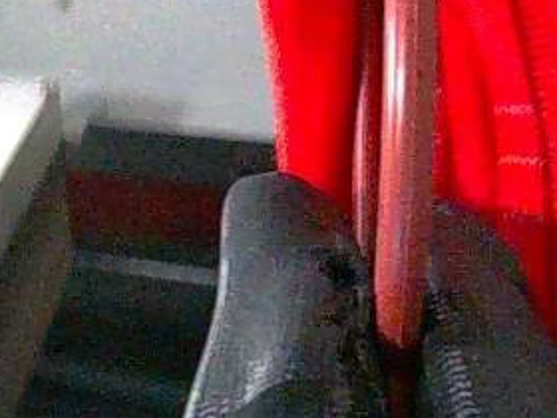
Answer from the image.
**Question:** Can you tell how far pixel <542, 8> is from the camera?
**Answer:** 4.0 inches

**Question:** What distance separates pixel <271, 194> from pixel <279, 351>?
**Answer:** 0.9 inches

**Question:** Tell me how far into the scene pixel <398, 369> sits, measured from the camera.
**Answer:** 2.6 inches

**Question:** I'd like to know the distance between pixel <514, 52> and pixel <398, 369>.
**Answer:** 2.1 inches

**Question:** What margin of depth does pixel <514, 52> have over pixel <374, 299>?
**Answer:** 1.3 inches

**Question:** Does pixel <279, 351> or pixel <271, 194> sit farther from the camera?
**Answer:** pixel <271, 194>

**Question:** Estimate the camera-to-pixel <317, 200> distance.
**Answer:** 3.2 inches

